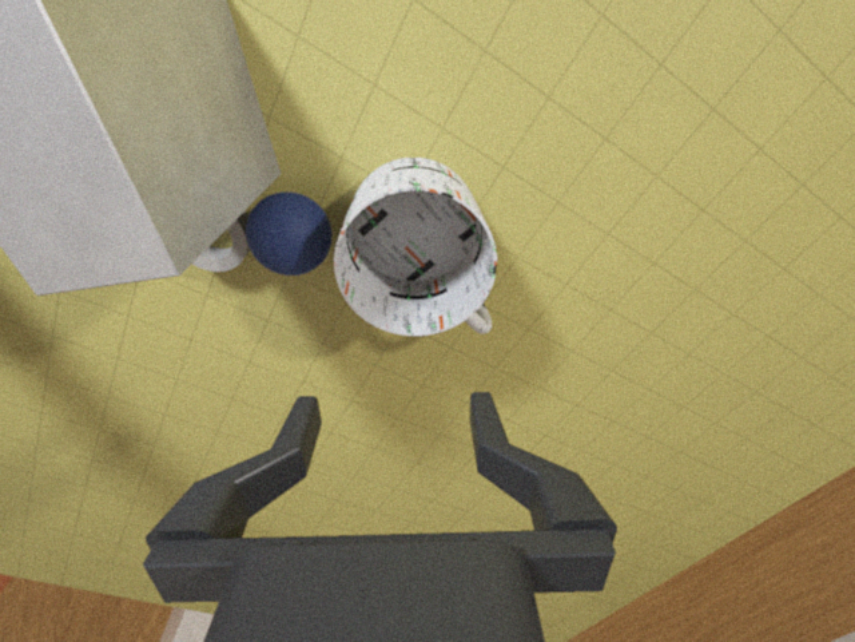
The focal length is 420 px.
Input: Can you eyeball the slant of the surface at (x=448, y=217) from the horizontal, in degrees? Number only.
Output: 0
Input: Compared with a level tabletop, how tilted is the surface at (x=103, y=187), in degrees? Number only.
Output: 0
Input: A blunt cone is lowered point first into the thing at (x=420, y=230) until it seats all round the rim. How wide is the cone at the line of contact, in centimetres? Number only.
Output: 9.4
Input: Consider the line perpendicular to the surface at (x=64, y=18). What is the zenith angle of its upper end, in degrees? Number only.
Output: 90
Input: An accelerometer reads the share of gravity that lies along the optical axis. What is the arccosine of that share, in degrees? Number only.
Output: 33
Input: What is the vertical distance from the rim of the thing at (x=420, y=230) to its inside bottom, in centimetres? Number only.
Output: 7.3
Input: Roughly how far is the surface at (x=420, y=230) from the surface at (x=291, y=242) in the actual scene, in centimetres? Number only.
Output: 9.7
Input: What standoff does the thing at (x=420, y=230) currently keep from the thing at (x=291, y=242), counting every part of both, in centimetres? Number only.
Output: 0.9
